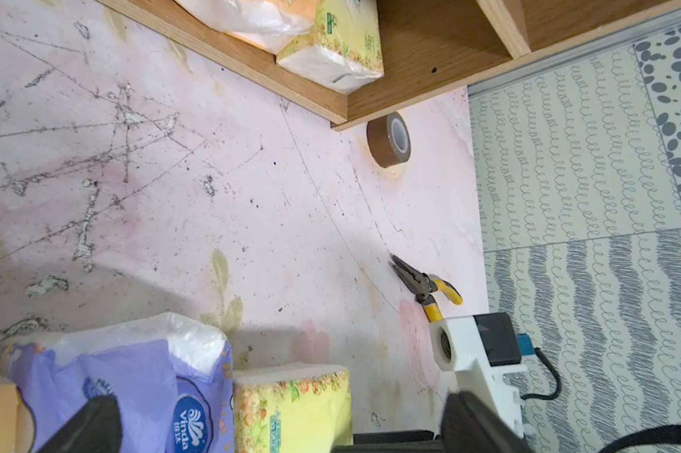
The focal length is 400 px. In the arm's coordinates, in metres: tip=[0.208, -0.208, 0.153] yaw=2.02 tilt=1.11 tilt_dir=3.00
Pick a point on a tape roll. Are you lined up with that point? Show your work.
Tape roll: at (390, 145)
Spot straight below the gripper: (55, 389)
Error right in the picture: about 0.287 m
Error up in the picture: about 0.210 m
Picture right, in the arm's axes = (cos(yaw), sin(yaw)) = (cos(2.02), sin(2.02)) = (-0.434, 0.901)
Picture up, in the arm's axes = (-sin(yaw), cos(yaw)) = (-0.901, -0.434)
Move = error right * picture right + error up * picture up = 0.287 * (-0.434, 0.901) + 0.210 * (-0.901, -0.434) = (-0.314, 0.167) m
New position = tip + move = (0.208, -0.208) + (-0.314, 0.167) = (-0.106, -0.041) m
Length of the move = sqrt((-0.314)^2 + 0.167^2) = 0.356 m
Lined up (within 0.02 m)? 0.356 >= 0.02, so no
